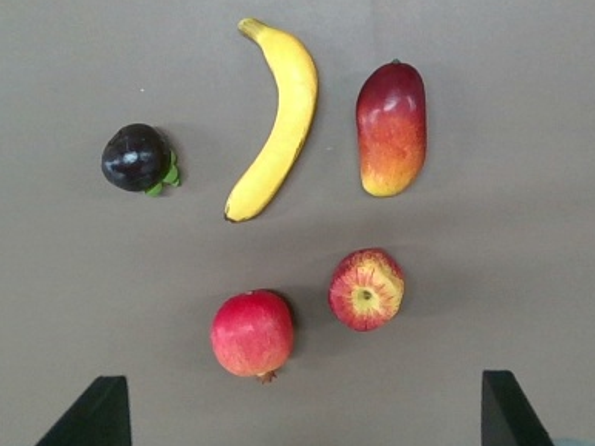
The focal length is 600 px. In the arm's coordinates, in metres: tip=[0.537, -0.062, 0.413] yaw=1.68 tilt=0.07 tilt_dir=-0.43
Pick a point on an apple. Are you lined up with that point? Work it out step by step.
Apple: pixel (367, 278)
Spot straight below the gripper: (351, 163)
Gap right in the image ≈ 0.014 m
Gap up in the image ≈ -0.097 m
Image right, in the arm's axes = (cos(yaw), sin(yaw)) = (cos(1.68), sin(1.68)) = (-0.109, 0.994)
Image up, in the arm's axes = (-sin(yaw), cos(yaw)) = (-0.994, -0.109)
Move = gap right × image right + gap up × image up = 0.014 × (-0.109, 0.994) + (-0.097) × (-0.994, -0.109) = (0.095, 0.024) m
New position = tip + move = (0.537, -0.062) + (0.095, 0.024) = (0.632, -0.038) m
Distance to move = √(0.095² + 0.024²) = 0.098 m
Lined up (within 0.02 m)? 0.098 ≥ 0.02, so no
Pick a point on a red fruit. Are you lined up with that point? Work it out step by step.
Red fruit: pixel (252, 324)
Spot straight below the gripper: (351, 163)
Gap right in the image ≈ -0.091 m
Gap up in the image ≈ -0.138 m
Image right, in the arm's axes = (cos(yaw), sin(yaw)) = (cos(1.68), sin(1.68)) = (-0.109, 0.994)
Image up, in the arm's axes = (-sin(yaw), cos(yaw)) = (-0.994, -0.109)
Move = gap right × image right + gap up × image up = -0.091 × (-0.109, 0.994) + (-0.138) × (-0.994, -0.109) = (0.147, -0.075) m
New position = tip + move = (0.537, -0.062) + (0.147, -0.075) = (0.684, -0.137) m
Distance to move = √(0.147² + (-0.075)²) = 0.165 m
Lined up (within 0.02 m)? 0.165 ≥ 0.02, so no
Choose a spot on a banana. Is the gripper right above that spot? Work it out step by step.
Banana: pixel (289, 60)
Spot straight below the gripper: (351, 163)
Gap right in the image ≈ -0.053 m
Gap up in the image ≈ 0.097 m
Image right, in the arm's axes = (cos(yaw), sin(yaw)) = (cos(1.68), sin(1.68)) = (-0.109, 0.994)
Image up, in the arm's axes = (-sin(yaw), cos(yaw)) = (-0.994, -0.109)
Move = gap right × image right + gap up × image up = -0.053 × (-0.109, 0.994) + 0.097 × (-0.994, -0.109) = (-0.091, -0.063) m
New position = tip + move = (0.537, -0.062) + (-0.091, -0.063) = (0.446, -0.125) m
Distance to move = √((-0.091)² + (-0.063)²) = 0.111 m
Lined up (within 0.02 m)? 0.111 ≥ 0.02, so no
